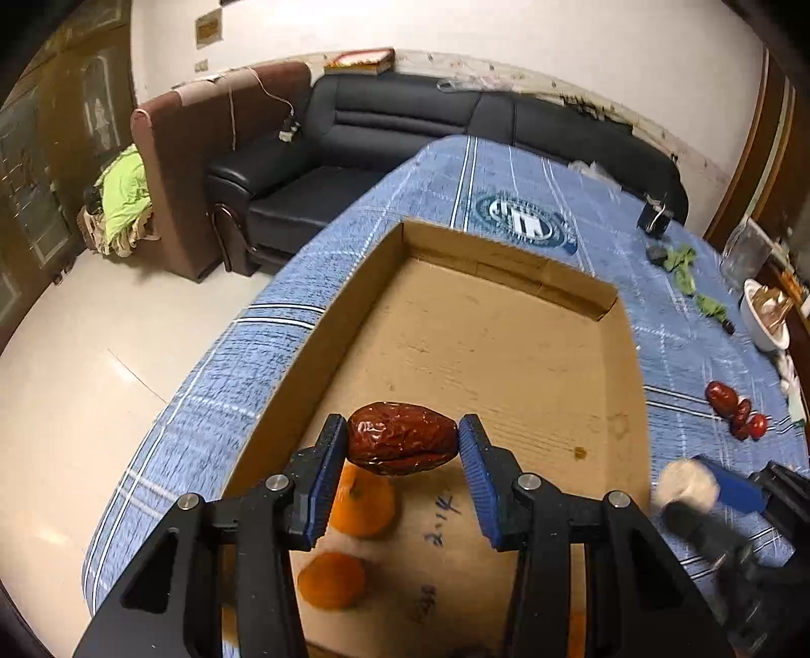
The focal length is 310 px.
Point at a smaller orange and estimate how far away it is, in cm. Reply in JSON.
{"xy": [333, 581], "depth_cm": 9.7}
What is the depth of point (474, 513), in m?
0.14
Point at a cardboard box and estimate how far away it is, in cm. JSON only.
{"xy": [454, 323], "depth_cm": 22.6}
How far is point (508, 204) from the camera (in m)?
0.37
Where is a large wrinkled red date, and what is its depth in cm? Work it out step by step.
Position in the image: (392, 437)
Opposite edges: (349, 438), (458, 439)
Span in the image = √((458 − 349)² + (439 − 438)²) = 109 px
Physical span ≈ 4.0 cm
Distance from the camera = focal length × physical span ÷ span in the image = 310 × 4.0 ÷ 109 = 11.4 cm
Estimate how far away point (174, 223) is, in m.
0.99
